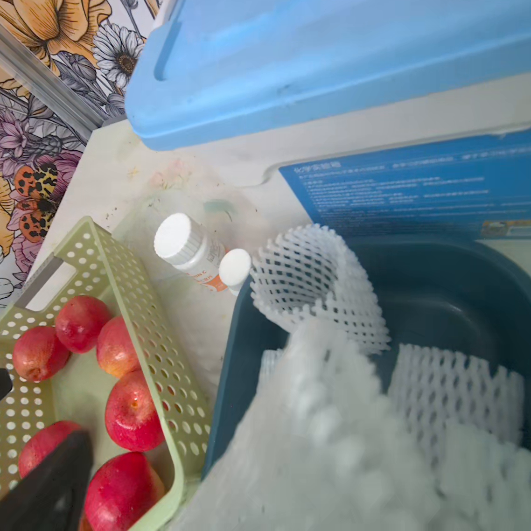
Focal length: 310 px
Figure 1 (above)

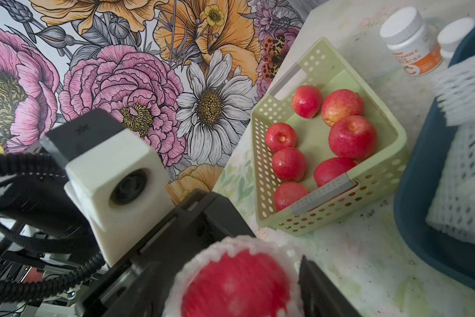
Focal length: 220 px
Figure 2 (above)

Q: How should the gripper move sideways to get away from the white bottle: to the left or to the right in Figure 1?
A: right
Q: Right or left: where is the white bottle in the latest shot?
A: right
